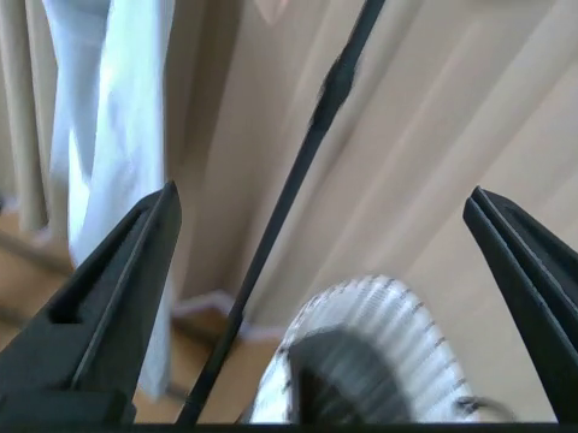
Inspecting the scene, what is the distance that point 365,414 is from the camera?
0.800m

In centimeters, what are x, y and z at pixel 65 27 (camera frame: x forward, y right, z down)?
(44.2, -25.1, -21.4)

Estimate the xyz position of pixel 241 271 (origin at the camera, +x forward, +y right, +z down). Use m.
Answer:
(0.999, -0.120, 0.139)

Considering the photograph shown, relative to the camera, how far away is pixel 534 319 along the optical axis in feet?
0.321

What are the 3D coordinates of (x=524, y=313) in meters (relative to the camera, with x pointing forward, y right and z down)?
(0.101, 0.062, 0.026)

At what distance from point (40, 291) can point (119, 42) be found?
0.799 meters

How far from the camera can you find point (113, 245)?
0.328 ft

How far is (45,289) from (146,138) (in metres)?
0.737

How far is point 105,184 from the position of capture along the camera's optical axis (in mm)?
446

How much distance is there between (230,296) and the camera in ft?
3.520

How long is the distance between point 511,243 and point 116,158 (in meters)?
0.412

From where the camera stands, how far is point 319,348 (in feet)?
2.651

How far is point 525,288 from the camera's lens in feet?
0.322

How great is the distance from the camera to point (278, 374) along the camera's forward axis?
0.517m

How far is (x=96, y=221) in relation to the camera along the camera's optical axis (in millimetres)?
488
